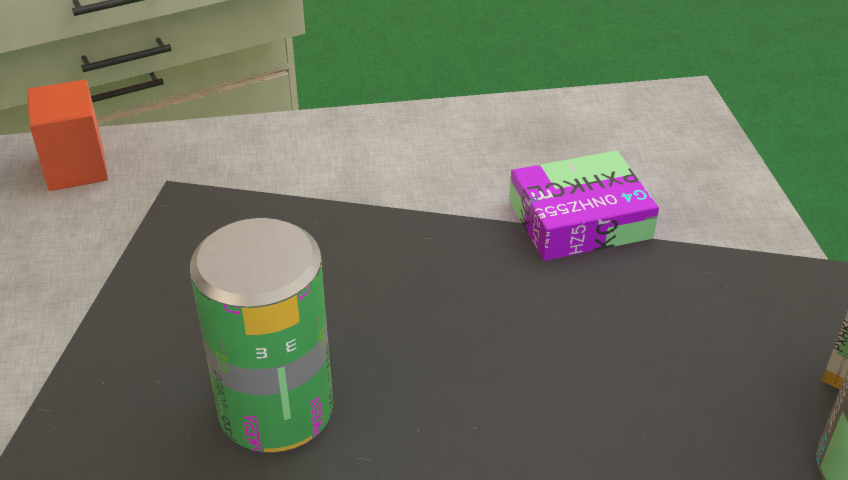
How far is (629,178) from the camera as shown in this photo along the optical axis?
0.735 m

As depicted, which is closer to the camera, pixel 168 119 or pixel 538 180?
pixel 538 180

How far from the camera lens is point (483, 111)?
0.850 m

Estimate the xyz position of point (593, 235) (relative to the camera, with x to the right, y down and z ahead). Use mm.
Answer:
(114, -3, 711)

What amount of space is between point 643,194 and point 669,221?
0.039m

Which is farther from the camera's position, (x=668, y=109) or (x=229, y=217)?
(x=668, y=109)

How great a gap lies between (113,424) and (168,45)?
1060 mm

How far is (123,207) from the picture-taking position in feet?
2.486

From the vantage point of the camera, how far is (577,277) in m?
0.701

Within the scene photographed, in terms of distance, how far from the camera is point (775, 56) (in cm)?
235.5

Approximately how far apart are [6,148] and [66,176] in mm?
79

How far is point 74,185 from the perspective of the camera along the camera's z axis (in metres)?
0.774

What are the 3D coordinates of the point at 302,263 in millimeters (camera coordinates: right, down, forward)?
(-61, 12, 530)

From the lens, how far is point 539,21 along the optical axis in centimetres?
247.1

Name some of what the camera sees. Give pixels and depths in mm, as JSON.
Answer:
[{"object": "block", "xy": [66, 135], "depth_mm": 746}]

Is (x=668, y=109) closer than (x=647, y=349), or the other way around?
(x=647, y=349)

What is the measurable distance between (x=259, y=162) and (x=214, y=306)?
0.964ft

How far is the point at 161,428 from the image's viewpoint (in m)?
0.606
